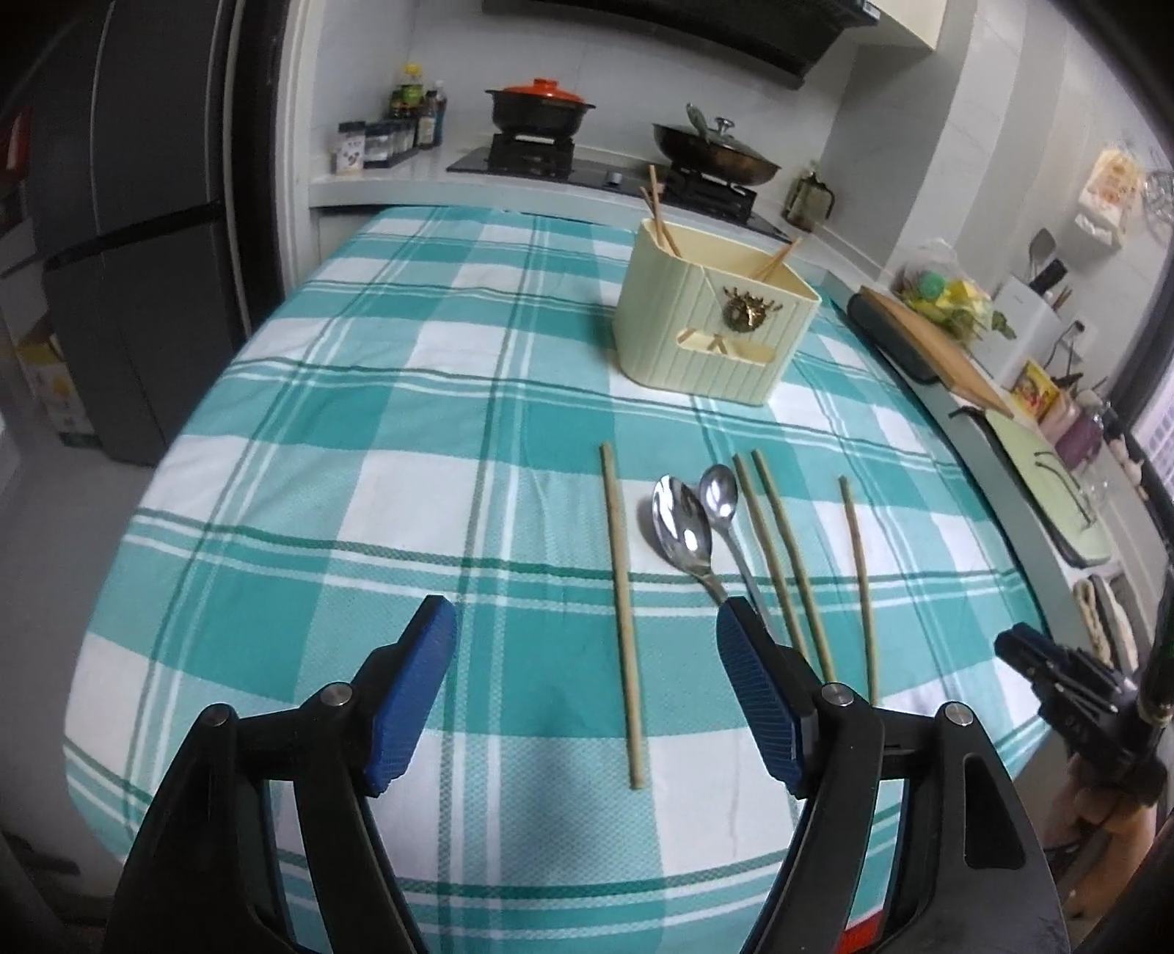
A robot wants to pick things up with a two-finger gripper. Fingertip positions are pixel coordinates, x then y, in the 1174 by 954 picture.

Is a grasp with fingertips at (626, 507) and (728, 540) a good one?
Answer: Yes

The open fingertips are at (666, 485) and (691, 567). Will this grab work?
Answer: No

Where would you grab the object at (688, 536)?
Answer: [[634, 528], [721, 534]]

